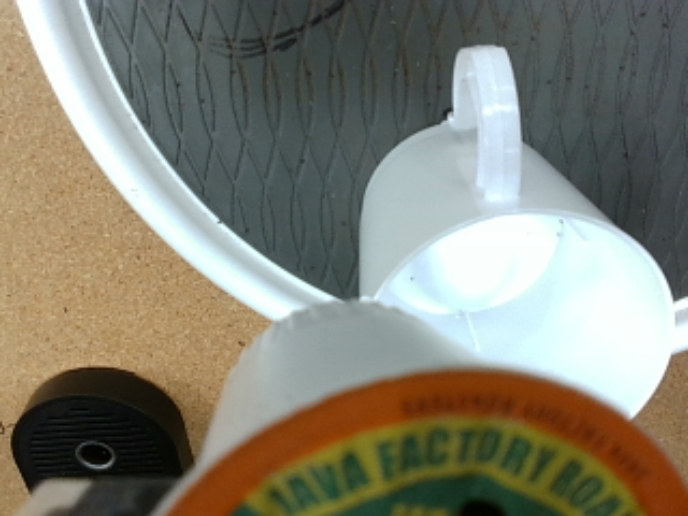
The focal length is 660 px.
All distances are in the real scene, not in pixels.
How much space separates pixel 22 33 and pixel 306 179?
0.238m

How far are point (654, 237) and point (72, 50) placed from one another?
19.6cm

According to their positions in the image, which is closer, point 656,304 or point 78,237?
point 656,304

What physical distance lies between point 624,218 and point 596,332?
2.54 inches

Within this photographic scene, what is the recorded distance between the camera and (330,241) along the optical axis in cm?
22.9

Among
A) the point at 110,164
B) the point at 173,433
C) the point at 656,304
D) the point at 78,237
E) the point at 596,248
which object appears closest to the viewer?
the point at 656,304

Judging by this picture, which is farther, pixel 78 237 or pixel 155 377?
pixel 155 377

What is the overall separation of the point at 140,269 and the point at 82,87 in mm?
258

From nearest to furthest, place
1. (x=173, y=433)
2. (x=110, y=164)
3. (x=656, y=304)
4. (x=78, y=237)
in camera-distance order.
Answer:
(x=656, y=304), (x=110, y=164), (x=78, y=237), (x=173, y=433)

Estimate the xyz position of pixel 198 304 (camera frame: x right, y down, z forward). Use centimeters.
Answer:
(-10.7, 3.3, 45.1)

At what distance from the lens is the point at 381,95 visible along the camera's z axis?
0.673 feet

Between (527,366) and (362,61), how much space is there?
0.340ft

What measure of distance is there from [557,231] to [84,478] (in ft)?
1.393

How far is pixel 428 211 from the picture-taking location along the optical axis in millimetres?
152

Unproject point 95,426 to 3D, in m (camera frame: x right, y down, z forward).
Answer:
(-0.182, 0.119, 0.465)

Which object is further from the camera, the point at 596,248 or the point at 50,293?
the point at 50,293

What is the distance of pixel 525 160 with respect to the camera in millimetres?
181

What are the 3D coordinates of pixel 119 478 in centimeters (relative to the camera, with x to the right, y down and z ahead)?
(-17.5, 16.5, 49.2)

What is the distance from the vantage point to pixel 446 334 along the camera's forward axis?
218 mm

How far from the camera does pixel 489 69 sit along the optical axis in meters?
0.139

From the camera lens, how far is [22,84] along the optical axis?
14.73 inches

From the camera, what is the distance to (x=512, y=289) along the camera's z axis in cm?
22.0

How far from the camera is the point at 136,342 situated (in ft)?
1.529
